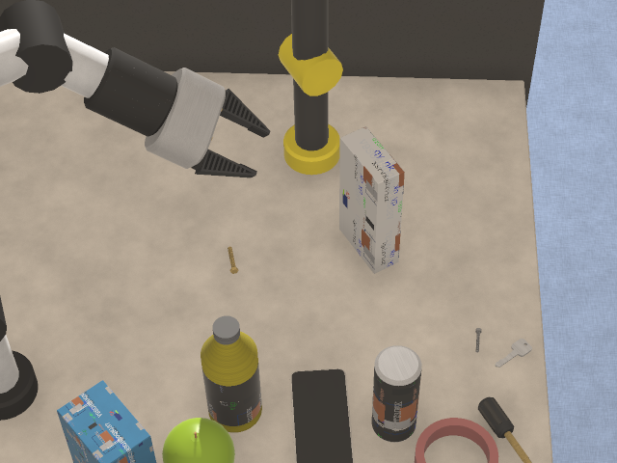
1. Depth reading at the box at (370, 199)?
Looks like 1.58 meters.
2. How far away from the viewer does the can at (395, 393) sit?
Around 1.43 meters.
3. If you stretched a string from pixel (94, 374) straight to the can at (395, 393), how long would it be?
Roughly 0.39 meters in a straight line.
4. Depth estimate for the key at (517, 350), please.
Its depth is about 1.60 meters.
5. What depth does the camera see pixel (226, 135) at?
It's about 1.84 meters away.
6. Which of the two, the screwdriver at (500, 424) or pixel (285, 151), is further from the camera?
It would be pixel (285, 151).
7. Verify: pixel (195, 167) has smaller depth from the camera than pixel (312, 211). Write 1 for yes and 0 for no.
1
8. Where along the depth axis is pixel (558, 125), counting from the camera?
It's roughly 2.88 meters from the lens.
